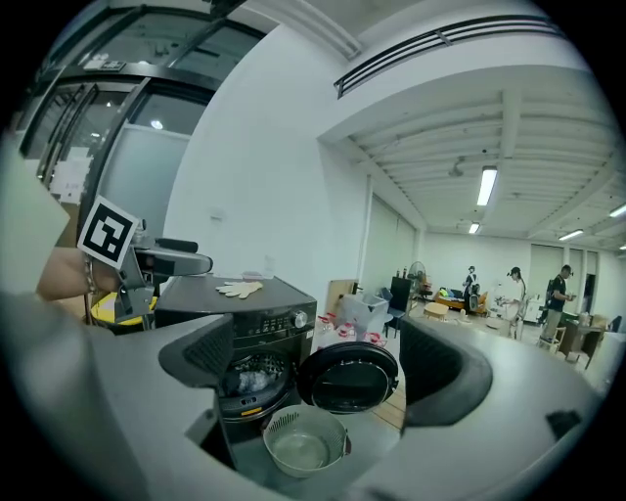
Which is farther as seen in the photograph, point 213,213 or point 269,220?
point 269,220

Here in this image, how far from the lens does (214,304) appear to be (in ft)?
1.326

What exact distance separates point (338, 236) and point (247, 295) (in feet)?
4.906

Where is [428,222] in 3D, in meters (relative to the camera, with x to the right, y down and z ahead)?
(4.127, -0.903, 4.430)

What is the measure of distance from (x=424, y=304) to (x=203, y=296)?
5870mm

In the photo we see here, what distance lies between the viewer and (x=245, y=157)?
1084mm

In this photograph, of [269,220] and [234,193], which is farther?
[269,220]

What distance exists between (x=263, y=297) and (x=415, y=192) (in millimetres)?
3647

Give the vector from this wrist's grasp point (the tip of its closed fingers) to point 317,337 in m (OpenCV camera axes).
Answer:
(0.046, 0.741, 1.090)

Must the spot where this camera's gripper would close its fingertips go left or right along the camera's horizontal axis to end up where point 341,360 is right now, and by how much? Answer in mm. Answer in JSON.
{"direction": "right", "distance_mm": 124}

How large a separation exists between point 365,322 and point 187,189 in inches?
83.95

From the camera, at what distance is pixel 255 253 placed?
123.3cm

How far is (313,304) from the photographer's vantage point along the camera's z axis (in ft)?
1.993

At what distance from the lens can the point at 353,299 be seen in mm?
1785

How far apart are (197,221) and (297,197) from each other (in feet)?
3.079

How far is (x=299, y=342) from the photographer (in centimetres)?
56.7

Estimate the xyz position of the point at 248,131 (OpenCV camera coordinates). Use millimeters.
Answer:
(-575, -1046, 1062)

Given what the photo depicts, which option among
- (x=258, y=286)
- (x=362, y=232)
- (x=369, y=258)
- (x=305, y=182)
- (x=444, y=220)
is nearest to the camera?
(x=258, y=286)

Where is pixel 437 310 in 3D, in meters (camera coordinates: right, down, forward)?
(2.751, 1.386, 2.537)

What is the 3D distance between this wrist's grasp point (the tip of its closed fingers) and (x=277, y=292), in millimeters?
591

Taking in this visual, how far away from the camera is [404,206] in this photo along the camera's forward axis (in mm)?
3305

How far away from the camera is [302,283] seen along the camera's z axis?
61.83 inches

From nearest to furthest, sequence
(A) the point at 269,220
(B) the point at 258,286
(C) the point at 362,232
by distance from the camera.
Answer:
(B) the point at 258,286
(A) the point at 269,220
(C) the point at 362,232

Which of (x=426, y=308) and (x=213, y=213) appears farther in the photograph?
(x=426, y=308)

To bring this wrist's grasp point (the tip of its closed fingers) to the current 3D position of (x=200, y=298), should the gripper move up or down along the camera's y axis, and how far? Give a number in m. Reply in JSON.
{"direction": "down", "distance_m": 0.119}

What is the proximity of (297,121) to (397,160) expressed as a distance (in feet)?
5.444

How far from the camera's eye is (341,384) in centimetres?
50.2
